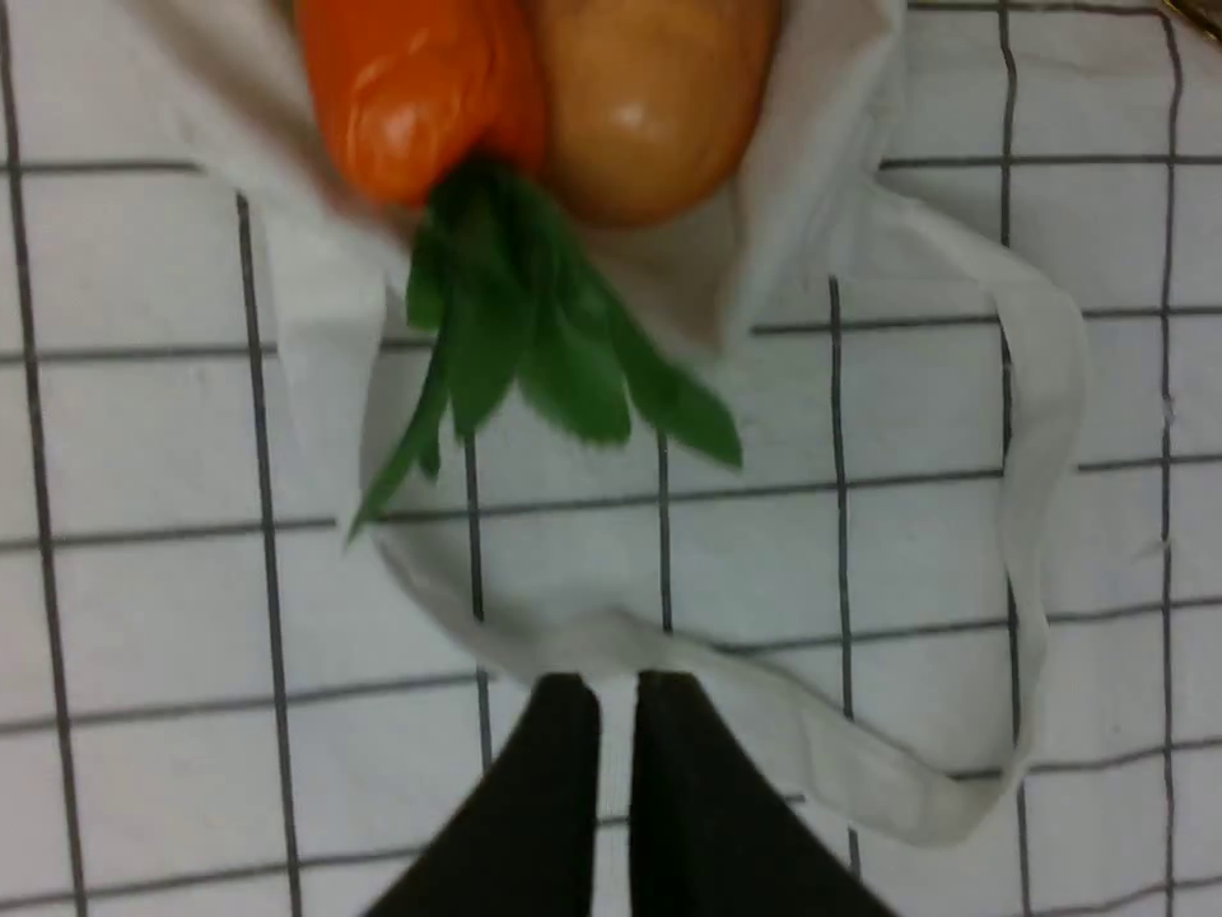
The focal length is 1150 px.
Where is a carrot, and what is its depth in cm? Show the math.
Pixel: (424, 74)
Endpoints: (315, 103), (545, 103)
Apparent span = 545 - 315 = 230 px
Real span ≈ 4.0 cm
Distance from the camera = focal length · real span / apparent span = 1150 · 4.0 / 230 = 20.0 cm
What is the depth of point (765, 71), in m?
0.23
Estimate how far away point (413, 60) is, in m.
0.18
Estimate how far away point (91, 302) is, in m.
0.26
